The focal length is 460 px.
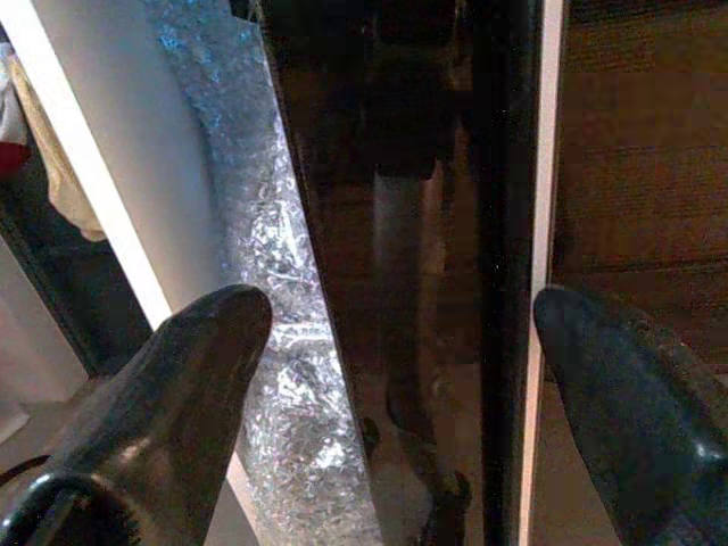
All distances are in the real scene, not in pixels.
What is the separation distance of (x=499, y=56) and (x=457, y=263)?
47mm

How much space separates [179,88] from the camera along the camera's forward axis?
30.5 centimetres

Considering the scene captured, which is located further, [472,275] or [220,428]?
[472,275]

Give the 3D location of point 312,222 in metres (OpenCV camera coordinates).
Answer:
(-0.013, -0.010, 0.108)

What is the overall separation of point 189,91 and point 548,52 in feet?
0.909

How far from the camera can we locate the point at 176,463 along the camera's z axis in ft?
0.198

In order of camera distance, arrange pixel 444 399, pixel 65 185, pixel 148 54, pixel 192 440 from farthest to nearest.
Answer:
pixel 65 185
pixel 148 54
pixel 444 399
pixel 192 440

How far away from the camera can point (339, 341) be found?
12.7 centimetres

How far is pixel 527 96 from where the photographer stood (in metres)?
0.087

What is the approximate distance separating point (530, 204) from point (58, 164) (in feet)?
2.557

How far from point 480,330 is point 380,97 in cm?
6.6

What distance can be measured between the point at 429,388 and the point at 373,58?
8.9 cm

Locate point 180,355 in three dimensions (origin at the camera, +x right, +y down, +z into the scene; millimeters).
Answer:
(-27, 13, 67)

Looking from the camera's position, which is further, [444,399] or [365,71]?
[444,399]

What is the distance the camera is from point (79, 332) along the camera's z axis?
41.46 inches

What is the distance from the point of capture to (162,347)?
0.069 m

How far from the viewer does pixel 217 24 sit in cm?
25.3

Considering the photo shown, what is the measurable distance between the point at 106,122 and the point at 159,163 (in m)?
0.045

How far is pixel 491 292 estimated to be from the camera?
0.389ft

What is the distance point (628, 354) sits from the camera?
0.227ft

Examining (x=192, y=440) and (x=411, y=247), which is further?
(x=411, y=247)

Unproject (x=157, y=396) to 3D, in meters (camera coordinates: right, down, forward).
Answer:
(-0.028, 0.017, 0.061)

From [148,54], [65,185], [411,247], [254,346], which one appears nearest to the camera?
[254,346]
